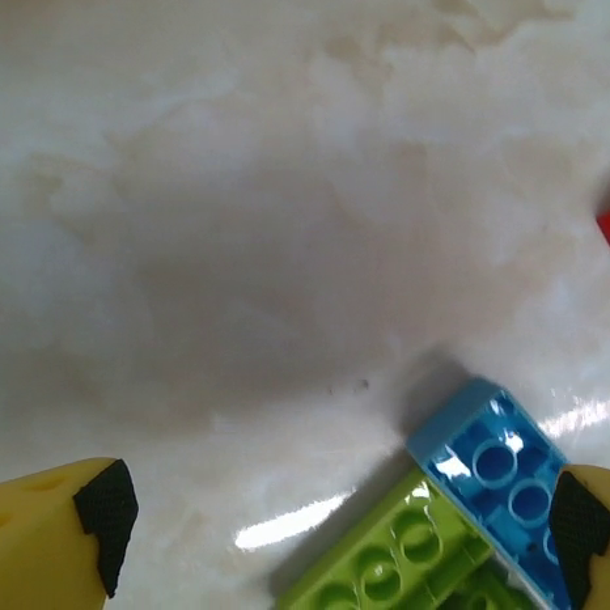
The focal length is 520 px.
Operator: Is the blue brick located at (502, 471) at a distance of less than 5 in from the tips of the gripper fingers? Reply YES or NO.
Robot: YES
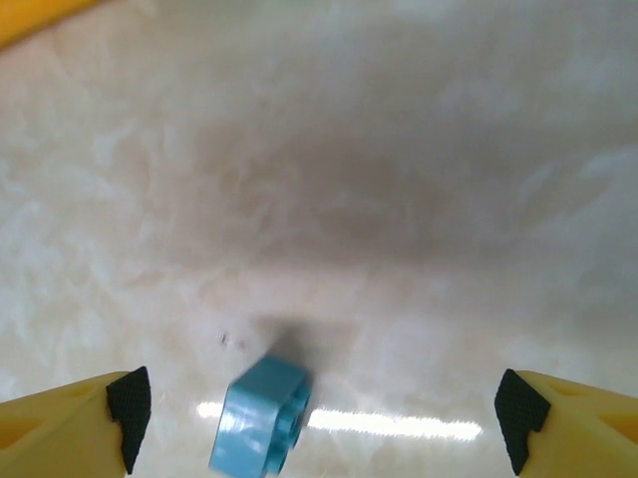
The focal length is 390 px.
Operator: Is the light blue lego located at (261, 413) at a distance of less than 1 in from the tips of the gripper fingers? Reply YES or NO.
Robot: NO
